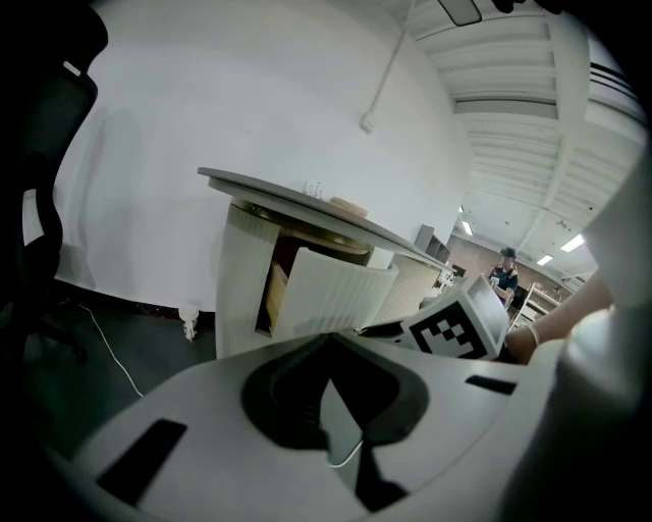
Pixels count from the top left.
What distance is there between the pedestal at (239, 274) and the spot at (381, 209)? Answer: In the real scene, the pedestal at (239, 274) and the spot at (381, 209) are separated by 36.5 inches, point to point.
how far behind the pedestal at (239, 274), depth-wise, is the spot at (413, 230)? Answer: The depth gap between the pedestal at (239, 274) and the farther spot at (413, 230) is 36.9 inches.
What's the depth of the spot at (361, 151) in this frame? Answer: The picture puts the spot at (361, 151) at a depth of 28.2 inches.
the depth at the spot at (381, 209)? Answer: The distance between the lens and the spot at (381, 209) is 37.1 inches.
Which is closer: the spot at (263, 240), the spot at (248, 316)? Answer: In the depth comparison of the spot at (263, 240) and the spot at (248, 316), the closer one is the spot at (263, 240).
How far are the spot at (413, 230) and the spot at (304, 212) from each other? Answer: The actual distance between the spot at (413, 230) and the spot at (304, 212) is close to 52.0 inches.
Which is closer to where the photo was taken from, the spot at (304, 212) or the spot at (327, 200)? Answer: Of the spot at (304, 212) and the spot at (327, 200), the camera is closer to the spot at (304, 212).
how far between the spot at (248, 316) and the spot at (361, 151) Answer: The distance separating the spot at (248, 316) and the spot at (361, 151) is roughly 35.4 inches.
